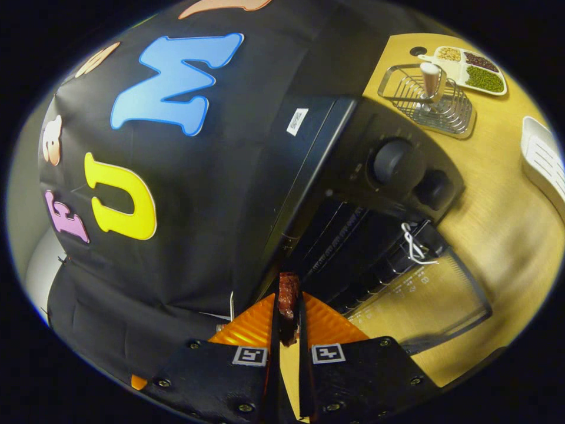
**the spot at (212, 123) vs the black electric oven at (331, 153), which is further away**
the spot at (212, 123)

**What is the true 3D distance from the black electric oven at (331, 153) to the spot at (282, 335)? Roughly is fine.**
13cm

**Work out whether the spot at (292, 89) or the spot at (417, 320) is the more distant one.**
the spot at (292, 89)

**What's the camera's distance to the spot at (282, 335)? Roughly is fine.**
10cm

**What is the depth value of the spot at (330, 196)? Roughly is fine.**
12cm

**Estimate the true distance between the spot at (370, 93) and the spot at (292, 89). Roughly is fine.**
18cm

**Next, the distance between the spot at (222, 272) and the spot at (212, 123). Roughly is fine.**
56cm

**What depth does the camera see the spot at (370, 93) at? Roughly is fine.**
32cm

